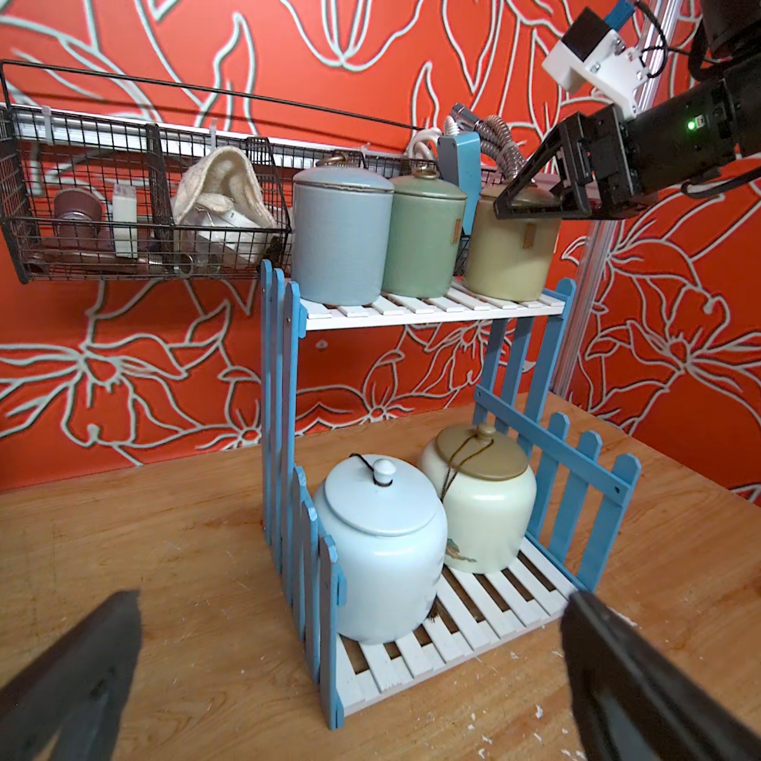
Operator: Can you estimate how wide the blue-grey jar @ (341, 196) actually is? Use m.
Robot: 0.071 metres
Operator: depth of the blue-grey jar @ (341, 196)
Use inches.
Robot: 11.8 inches
